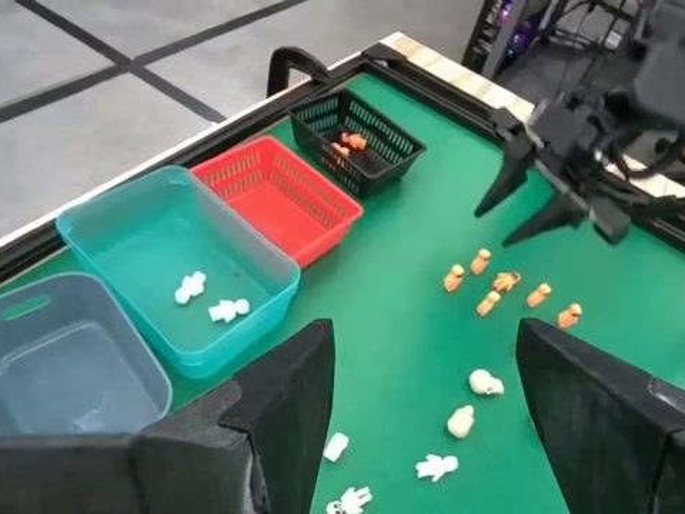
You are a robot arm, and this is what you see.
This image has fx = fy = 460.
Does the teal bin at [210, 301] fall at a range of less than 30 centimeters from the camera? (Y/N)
N

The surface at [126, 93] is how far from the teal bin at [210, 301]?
188.8 centimeters

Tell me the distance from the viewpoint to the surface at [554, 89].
255.2 centimeters

